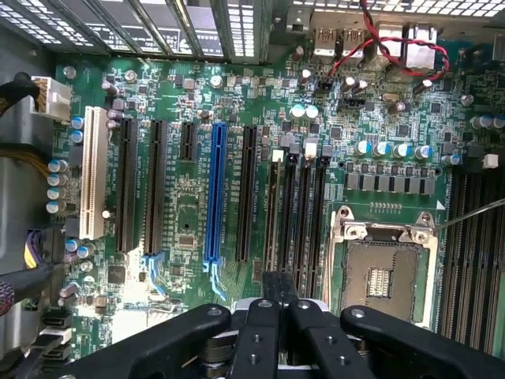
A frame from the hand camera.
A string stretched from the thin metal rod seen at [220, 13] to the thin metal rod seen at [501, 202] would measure 6.8 inches.
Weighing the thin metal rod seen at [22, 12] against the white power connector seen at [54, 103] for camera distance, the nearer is the thin metal rod.
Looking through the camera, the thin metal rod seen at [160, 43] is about 7.4 inches away.
